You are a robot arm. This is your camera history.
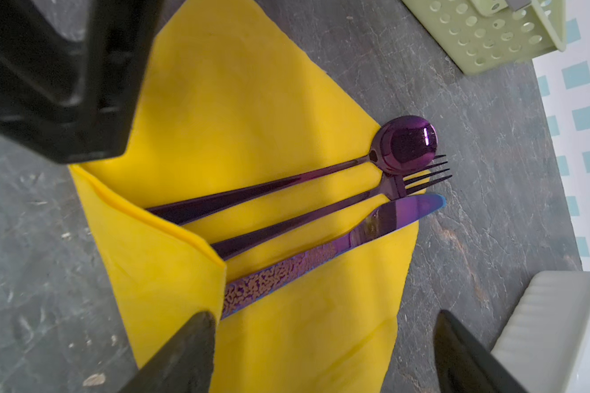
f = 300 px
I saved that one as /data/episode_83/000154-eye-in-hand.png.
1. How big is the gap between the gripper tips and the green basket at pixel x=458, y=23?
About 265 mm.
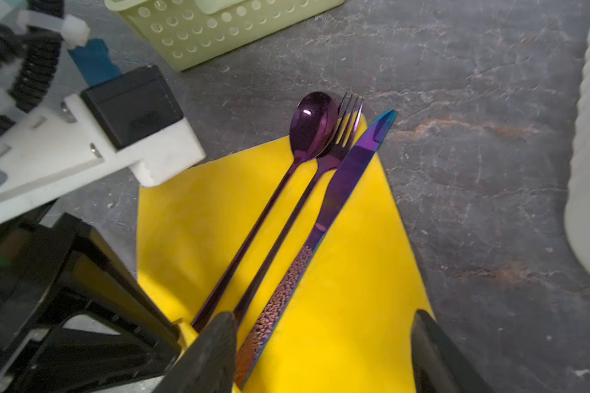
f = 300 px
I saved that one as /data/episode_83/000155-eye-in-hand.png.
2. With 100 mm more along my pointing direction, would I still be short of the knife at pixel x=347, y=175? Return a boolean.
True
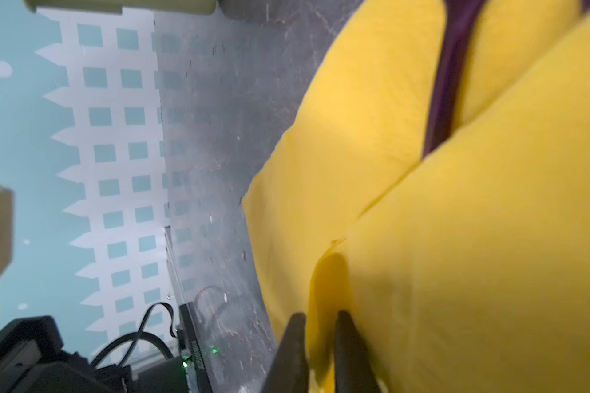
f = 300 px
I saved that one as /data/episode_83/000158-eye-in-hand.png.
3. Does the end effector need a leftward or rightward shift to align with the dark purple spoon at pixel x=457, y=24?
Right.
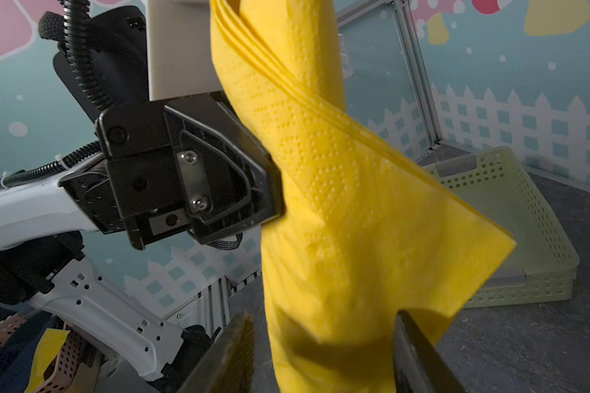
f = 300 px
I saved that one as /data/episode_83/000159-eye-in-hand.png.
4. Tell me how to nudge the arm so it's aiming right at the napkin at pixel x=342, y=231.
Right 6 mm and up 40 mm.
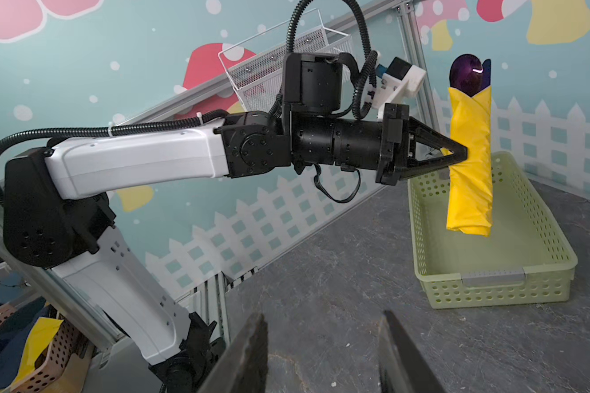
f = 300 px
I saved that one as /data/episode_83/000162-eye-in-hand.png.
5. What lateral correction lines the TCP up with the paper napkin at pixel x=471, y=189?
Right 171 mm.
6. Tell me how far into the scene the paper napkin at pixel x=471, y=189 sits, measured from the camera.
About 334 mm.
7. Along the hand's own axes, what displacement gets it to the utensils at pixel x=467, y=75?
Right 186 mm, up 12 mm and forward 313 mm.
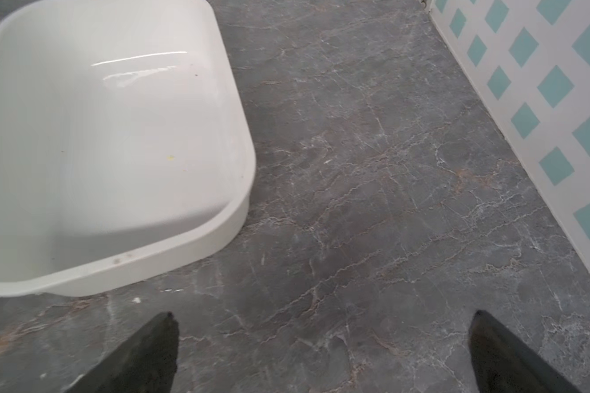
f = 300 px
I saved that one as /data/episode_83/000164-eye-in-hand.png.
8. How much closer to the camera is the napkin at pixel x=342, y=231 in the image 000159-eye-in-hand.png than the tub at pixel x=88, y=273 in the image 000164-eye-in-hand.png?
72 mm.
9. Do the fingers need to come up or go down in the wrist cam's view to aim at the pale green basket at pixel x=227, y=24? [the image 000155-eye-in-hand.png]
Up.
